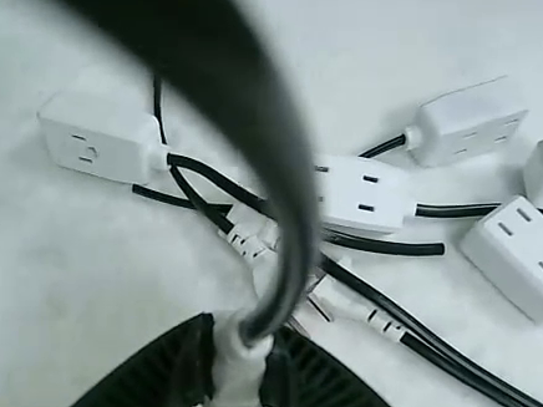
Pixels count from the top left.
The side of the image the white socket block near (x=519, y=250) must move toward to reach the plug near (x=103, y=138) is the left.
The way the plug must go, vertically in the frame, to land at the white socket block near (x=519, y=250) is down.
